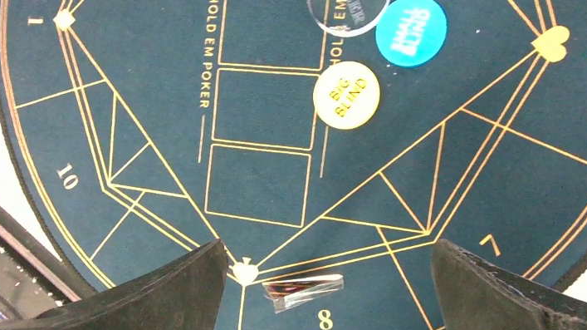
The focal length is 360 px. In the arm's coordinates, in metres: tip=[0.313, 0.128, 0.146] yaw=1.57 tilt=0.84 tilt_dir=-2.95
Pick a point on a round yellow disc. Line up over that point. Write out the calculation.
Round yellow disc: pixel (347, 87)
Spot straight below the gripper: (367, 217)
Error right in the picture ≈ -0.014 m
Error up in the picture ≈ 0.099 m
Picture right, in the arm's axes = (cos(yaw), sin(yaw)) = (cos(1.57), sin(1.57)) = (0.001, 1.000)
Picture up, in the arm's axes = (-sin(yaw), cos(yaw)) = (-1.000, 0.001)
Move = error right × picture right + error up × picture up = -0.014 × (0.001, 1.000) + 0.099 × (-1.000, 0.001) = (-0.099, -0.014) m
Target = tip + move = (0.313, 0.128) + (-0.099, -0.014) = (0.214, 0.114) m
Length of the move = √((-0.099)² + (-0.014)²) = 0.100 m
Lined up to begin with (within 0.02 m)? 0.100 ≥ 0.02, so no
